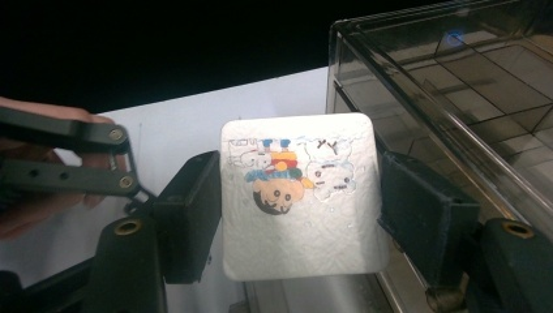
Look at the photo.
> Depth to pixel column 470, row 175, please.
8.0 centimetres.
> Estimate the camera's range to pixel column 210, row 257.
17.7 centimetres.
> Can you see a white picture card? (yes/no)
Yes.
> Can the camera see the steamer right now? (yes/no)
No.
